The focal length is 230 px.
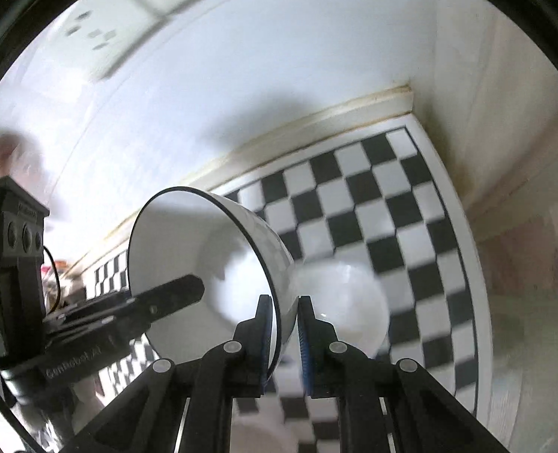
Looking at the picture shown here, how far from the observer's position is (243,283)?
0.16m

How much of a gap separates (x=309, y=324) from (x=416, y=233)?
177 mm

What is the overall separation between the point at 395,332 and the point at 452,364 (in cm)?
8.4

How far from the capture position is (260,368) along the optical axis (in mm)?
70

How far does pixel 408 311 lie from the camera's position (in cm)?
19.6

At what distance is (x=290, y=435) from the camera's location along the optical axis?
202mm

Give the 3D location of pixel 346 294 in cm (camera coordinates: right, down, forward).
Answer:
(7.0, 7.0, 22.4)

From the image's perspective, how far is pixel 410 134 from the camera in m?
0.23

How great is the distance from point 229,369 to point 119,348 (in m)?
0.09

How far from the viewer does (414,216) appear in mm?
214

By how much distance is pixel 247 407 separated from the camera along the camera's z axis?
0.766 feet

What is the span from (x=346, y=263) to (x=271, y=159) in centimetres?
16.4

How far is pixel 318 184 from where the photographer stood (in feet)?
0.87

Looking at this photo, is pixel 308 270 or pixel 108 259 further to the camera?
pixel 108 259

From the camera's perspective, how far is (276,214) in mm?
278

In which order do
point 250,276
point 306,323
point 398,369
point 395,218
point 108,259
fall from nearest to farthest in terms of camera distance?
1. point 398,369
2. point 306,323
3. point 250,276
4. point 395,218
5. point 108,259

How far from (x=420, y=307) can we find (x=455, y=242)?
0.255ft

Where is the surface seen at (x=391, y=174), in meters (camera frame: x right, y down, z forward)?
(0.125, -0.060, 0.232)

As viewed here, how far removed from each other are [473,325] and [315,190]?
23.9 centimetres

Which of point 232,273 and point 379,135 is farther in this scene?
point 379,135

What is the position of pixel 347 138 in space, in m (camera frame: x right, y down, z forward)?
(0.083, -0.110, 0.263)

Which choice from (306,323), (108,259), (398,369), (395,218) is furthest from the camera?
(108,259)

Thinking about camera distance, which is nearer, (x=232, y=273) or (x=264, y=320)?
(x=264, y=320)
